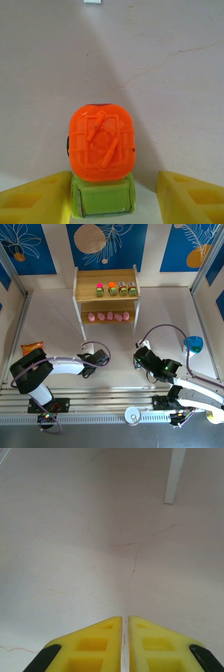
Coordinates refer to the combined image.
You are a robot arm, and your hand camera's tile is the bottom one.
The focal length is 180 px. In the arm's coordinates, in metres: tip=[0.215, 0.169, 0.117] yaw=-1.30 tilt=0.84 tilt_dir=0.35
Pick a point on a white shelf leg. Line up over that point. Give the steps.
White shelf leg: at (174, 476)
Where the gripper would land: (133, 628)
Error right in the picture ≈ 0.047 m
Error up in the picture ≈ 0.151 m
Picture right, in the arm's axes = (cos(yaw), sin(yaw)) = (cos(-1.30), sin(-1.30)) = (0.267, -0.964)
Picture up, in the arm's axes = (-sin(yaw), cos(yaw)) = (0.964, 0.267)
Move = error right × picture right + error up × picture up = 0.047 × (0.267, -0.964) + 0.151 × (0.964, 0.267) = (0.158, -0.005) m
New position = tip + move = (0.215, 0.169) + (0.158, -0.005) = (0.373, 0.164) m
Distance to move = √(0.158² + (-0.005)²) = 0.158 m
Already lined up (within 0.02 m)? 0.158 ≥ 0.02, so no
